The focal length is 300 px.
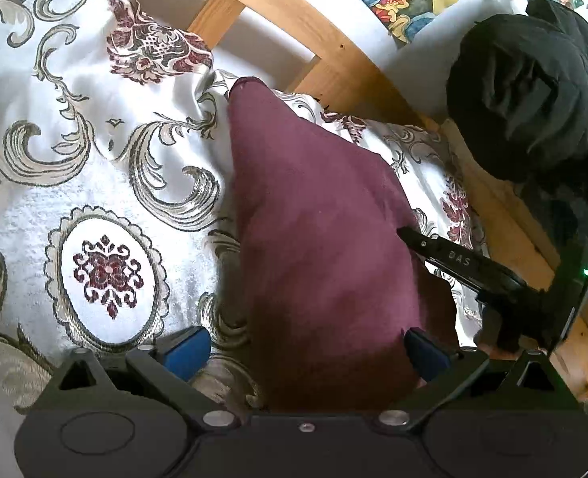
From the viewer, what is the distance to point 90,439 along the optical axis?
4.1cm

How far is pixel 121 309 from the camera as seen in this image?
0.375 ft

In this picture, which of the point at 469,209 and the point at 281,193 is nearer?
the point at 281,193

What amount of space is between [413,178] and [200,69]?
1.049 feet

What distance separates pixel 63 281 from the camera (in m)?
0.099

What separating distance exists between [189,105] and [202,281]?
0.552 ft

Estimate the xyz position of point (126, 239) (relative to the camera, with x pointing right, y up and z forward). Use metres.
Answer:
(-0.087, 0.001, 0.137)

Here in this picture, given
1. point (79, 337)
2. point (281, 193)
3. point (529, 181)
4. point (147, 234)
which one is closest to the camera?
point (79, 337)

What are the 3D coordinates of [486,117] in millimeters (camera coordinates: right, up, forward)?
(247, 164, 307)

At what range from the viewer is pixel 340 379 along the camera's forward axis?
4.92 inches

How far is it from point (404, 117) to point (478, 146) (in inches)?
8.64

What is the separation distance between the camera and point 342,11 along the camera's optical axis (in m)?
0.392

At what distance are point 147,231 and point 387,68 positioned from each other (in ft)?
1.871

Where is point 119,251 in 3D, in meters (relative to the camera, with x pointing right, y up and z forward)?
(-0.087, -0.005, 0.131)

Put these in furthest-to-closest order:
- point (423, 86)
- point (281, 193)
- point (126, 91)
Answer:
point (423, 86)
point (126, 91)
point (281, 193)

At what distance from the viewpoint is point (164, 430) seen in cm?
5.0

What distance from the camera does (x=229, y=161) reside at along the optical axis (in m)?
0.213

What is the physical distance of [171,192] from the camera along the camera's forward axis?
0.571 feet

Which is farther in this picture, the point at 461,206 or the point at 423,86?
the point at 423,86

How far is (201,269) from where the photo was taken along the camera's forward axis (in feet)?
0.521

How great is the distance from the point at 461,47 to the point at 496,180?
30.8 cm

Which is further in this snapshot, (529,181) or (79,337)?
(529,181)

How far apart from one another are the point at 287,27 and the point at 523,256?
0.569 meters
